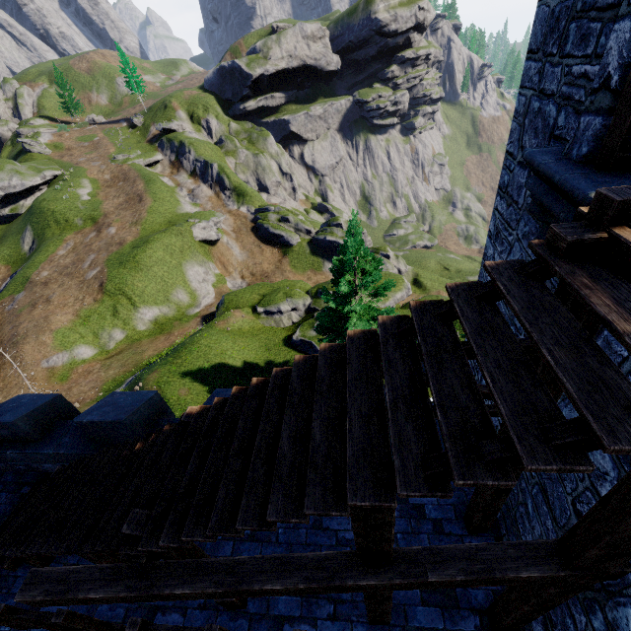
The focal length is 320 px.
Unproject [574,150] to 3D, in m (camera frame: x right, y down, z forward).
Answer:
(2.85, -1.82, 3.47)

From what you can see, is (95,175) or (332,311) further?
(95,175)

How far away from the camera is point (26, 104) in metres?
64.5

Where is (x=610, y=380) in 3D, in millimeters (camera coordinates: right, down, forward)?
(1696, 371, 1812)

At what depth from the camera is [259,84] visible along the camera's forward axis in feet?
199

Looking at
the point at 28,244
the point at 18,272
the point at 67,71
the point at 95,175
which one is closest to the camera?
the point at 18,272

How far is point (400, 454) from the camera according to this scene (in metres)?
2.22

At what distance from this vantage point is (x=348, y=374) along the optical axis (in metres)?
3.08

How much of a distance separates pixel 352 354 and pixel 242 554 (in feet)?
19.7

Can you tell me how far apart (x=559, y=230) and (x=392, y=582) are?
358 cm

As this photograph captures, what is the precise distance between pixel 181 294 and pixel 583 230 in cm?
3730

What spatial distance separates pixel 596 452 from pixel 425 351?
2.57 meters

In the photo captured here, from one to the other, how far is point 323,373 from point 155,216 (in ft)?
145

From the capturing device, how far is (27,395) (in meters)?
8.93

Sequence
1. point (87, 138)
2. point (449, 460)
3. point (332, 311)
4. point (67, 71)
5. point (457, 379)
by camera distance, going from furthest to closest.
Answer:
1. point (67, 71)
2. point (87, 138)
3. point (332, 311)
4. point (457, 379)
5. point (449, 460)

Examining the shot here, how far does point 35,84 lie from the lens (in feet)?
222

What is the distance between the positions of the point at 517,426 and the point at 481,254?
78.2 meters

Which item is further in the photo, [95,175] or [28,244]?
[95,175]

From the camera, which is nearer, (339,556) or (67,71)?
(339,556)

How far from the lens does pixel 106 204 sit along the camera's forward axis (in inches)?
1665

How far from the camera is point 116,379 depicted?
26703 mm

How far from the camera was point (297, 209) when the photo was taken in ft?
198

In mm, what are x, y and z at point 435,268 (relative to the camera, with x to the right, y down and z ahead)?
(23280, -9101, 61312)
